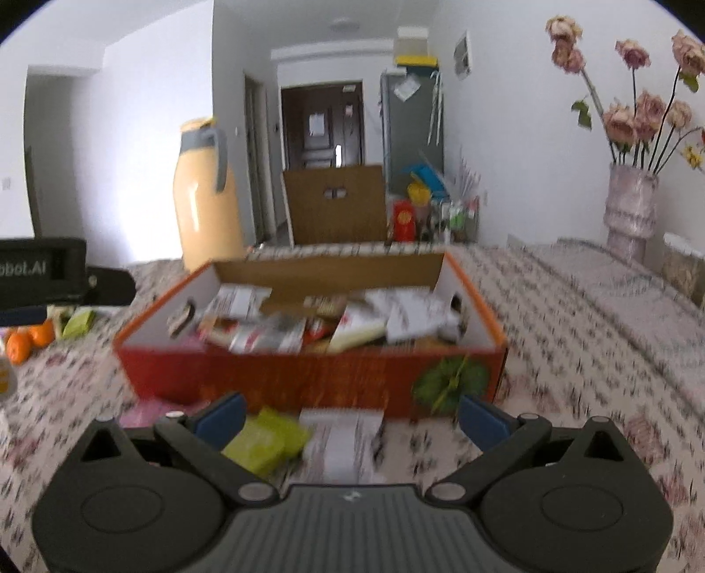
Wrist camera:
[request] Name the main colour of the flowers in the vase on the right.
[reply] Dusty pink
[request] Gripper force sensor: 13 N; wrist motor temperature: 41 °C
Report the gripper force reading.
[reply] The gripper force reading is 13 N.
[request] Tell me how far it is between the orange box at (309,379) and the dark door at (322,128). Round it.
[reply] 16ft
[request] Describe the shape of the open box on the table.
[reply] Rectangular
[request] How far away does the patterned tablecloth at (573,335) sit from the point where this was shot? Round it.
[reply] 1ft
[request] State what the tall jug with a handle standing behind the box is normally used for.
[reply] It is normally used for holding and pouring drinks.
